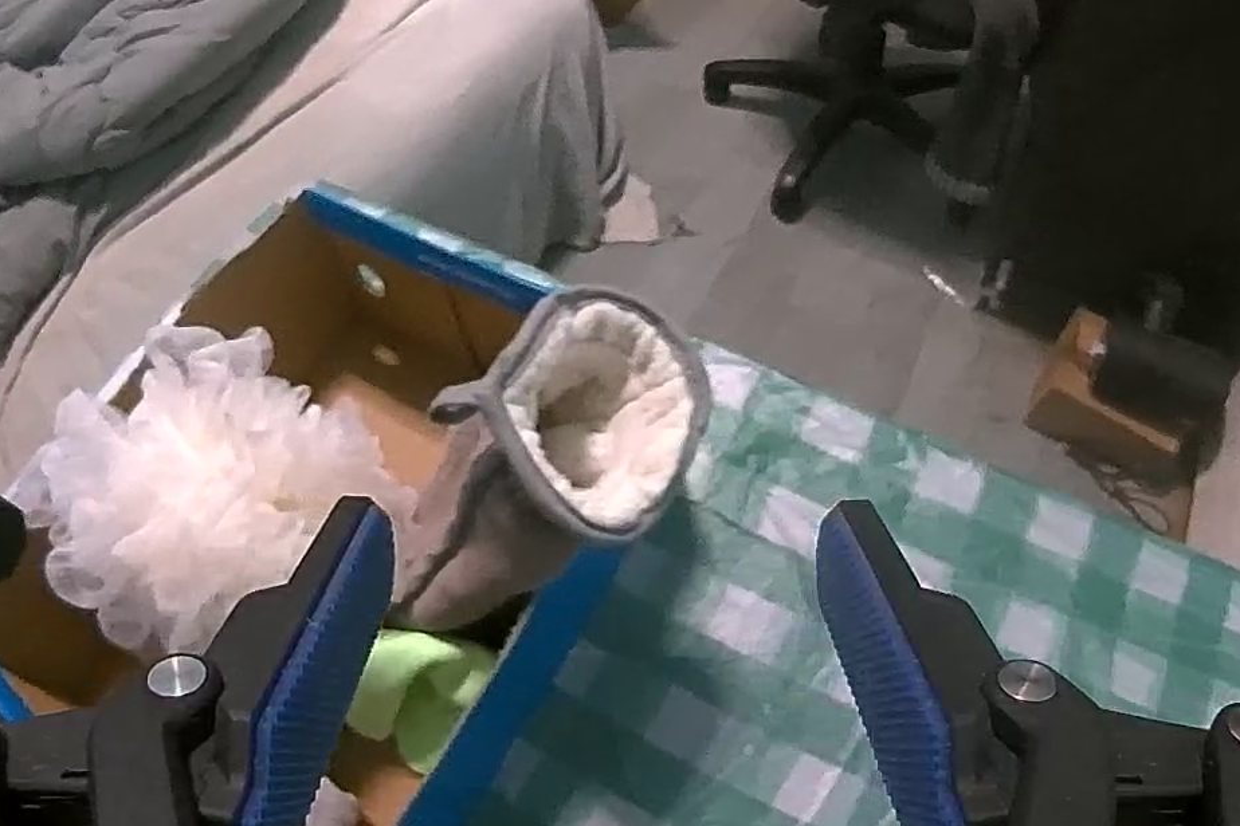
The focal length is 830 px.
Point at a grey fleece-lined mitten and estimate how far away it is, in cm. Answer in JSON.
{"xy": [577, 437], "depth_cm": 30.5}
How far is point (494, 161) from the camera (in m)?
1.149
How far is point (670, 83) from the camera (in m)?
1.715
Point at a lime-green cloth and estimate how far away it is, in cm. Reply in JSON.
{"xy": [422, 685], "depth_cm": 33.1}
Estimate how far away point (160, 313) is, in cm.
84.4
